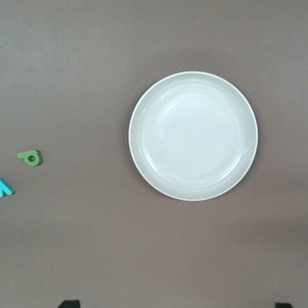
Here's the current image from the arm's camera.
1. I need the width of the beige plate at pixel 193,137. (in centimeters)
20
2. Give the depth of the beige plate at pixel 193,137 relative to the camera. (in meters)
0.53
